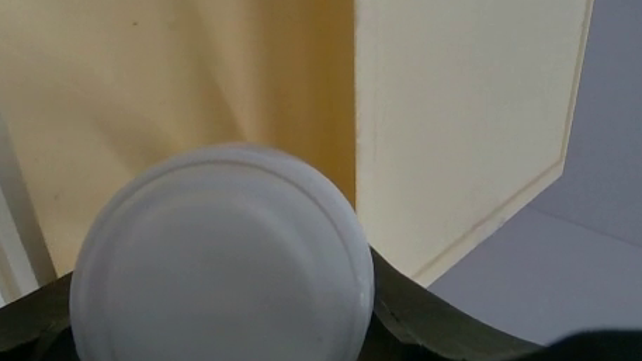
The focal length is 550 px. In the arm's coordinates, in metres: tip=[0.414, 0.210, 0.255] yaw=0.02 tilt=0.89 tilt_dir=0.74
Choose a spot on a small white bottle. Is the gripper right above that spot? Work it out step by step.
Small white bottle: pixel (221, 298)
Going straight down, the gripper lands at: (246, 225)
Offset right in the image: about -0.049 m
Offset up in the image: about 0.025 m (measured parallel to the ground, though from here the point appears below the landing spot)
Image right, in the arm's axes = (cos(yaw), sin(yaw)) = (cos(0.02), sin(0.02)) = (1.000, 0.020)
Image up, in the arm's axes = (-sin(yaw), cos(yaw)) = (-0.020, 1.000)
Move = offset right * image right + offset up * image up = -0.049 * (1.000, 0.020) + 0.025 * (-0.020, 1.000) = (-0.050, 0.024) m
Target = tip + move = (0.414, 0.210) + (-0.050, 0.024) = (0.364, 0.234) m
Distance to move = sqrt((-0.050)^2 + 0.024^2) = 0.055 m
Lined up (within 0.02 m)? 0.055 >= 0.02, so no
